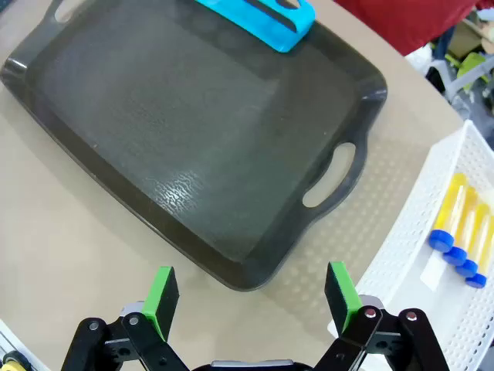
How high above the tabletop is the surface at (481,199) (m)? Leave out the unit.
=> 0.022
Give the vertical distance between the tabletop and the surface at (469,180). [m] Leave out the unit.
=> 0.020
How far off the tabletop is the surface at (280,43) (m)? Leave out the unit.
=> 0.018
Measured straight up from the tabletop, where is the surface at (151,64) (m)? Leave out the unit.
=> 0.000
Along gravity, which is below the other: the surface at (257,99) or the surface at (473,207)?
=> surface at (257,99)
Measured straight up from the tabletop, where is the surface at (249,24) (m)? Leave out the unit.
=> 0.016
